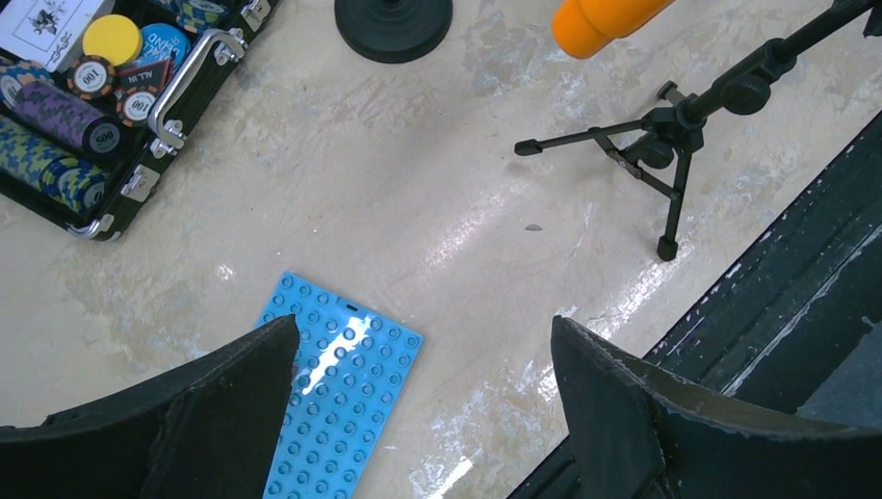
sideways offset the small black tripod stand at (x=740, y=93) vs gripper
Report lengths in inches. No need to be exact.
7 inches to the right, roughly.
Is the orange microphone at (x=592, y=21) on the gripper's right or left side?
Easy: right.
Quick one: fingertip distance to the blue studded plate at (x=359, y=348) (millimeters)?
I estimate 222 millimeters.
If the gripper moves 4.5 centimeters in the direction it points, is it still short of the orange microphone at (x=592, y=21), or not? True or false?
True
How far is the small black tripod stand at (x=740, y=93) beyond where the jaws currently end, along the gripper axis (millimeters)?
Approx. 144 millimeters.
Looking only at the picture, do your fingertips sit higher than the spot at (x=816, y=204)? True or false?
False.
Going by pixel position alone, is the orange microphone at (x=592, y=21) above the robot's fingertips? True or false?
True.
